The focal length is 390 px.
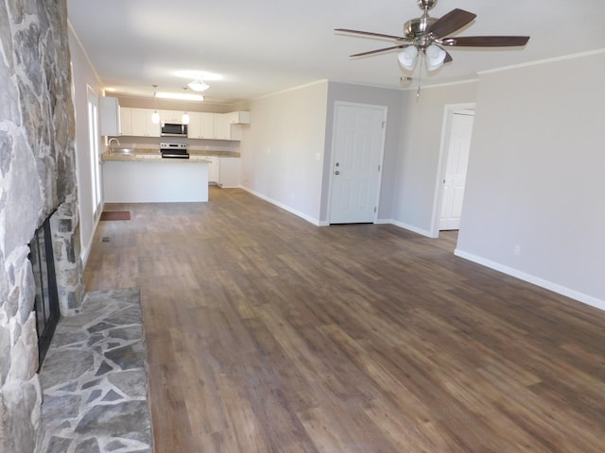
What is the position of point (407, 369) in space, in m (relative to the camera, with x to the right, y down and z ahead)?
(0.72, 0.97, 2.67)

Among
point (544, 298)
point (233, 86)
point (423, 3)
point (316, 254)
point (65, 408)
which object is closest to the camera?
point (65, 408)

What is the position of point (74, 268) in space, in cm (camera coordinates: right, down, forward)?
(-158, 29, 272)

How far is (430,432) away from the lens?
2096 millimetres

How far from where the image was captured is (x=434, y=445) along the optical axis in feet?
6.58

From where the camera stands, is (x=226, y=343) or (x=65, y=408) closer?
(x=65, y=408)

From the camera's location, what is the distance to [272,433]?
6.68 feet

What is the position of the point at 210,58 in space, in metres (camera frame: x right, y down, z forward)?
(-1.20, -2.19, 5.13)

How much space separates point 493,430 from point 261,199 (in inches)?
305

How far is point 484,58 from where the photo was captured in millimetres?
4285

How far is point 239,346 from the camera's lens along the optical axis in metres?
2.85

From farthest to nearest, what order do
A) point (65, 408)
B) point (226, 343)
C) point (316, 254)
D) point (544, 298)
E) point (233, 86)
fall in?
point (233, 86)
point (316, 254)
point (544, 298)
point (226, 343)
point (65, 408)

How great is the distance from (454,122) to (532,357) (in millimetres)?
4544

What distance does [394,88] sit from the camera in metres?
6.87

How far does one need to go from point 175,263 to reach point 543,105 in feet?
14.8

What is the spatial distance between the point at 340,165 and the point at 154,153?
649 cm

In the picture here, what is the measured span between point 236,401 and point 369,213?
5.46 m

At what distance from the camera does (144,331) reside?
275cm

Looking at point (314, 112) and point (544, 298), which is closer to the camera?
point (544, 298)

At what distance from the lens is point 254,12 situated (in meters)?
3.15

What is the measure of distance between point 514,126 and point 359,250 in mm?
2452

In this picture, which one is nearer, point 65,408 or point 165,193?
point 65,408

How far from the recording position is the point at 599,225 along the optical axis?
387cm
